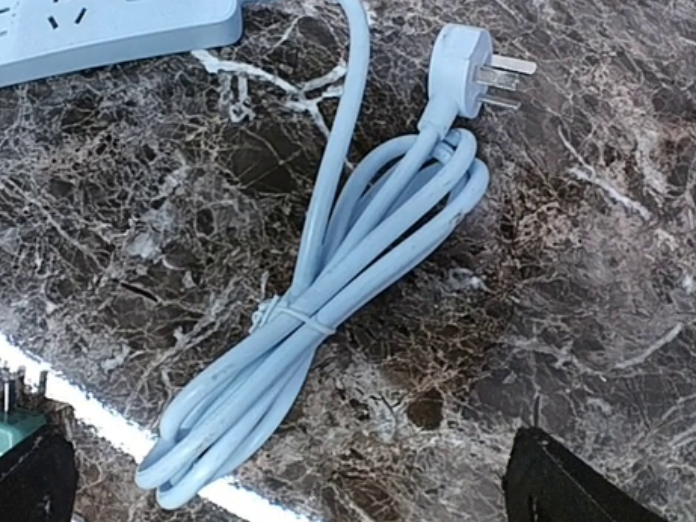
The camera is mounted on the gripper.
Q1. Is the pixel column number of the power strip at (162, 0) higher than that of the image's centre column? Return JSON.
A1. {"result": "no"}

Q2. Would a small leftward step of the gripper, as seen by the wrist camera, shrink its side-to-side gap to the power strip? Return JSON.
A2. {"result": "yes"}

